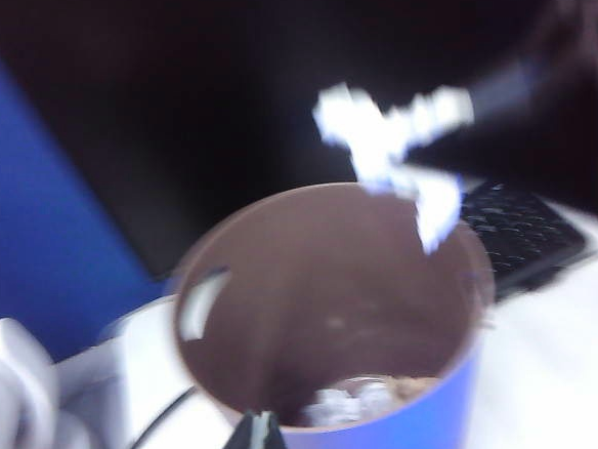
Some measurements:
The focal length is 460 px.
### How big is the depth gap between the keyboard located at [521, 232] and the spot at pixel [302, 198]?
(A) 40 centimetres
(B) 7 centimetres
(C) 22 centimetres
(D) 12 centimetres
C

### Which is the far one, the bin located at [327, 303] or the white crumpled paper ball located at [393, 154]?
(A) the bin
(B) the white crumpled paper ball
A

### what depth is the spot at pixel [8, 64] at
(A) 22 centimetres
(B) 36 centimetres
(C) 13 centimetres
B

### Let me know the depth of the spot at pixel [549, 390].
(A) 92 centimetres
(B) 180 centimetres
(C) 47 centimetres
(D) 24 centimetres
C

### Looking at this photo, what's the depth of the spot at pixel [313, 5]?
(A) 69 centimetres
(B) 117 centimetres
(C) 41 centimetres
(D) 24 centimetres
C

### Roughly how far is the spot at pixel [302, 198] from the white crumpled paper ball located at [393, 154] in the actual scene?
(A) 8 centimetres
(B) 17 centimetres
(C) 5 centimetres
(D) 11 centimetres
B

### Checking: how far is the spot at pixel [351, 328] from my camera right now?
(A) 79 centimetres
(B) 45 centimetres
B

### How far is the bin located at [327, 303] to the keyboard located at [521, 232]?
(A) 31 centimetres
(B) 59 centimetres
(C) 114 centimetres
A

